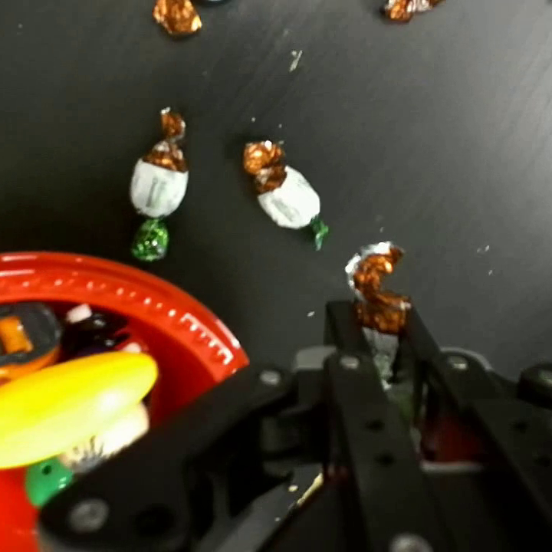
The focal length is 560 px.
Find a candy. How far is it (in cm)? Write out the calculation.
Position in the image: (284, 190)
Endpoints: (265, 210), (305, 179)
Apparent size = sqrt((305 - 265)**2 + (210 - 179)**2) = 51 px
Actual size ~ 2.1 cm
Depth = focal length * actual size / apparent size = 560 * 2.1 / 51 = 23.1 cm
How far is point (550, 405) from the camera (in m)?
0.12
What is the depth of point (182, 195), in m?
0.23
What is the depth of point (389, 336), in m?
0.16
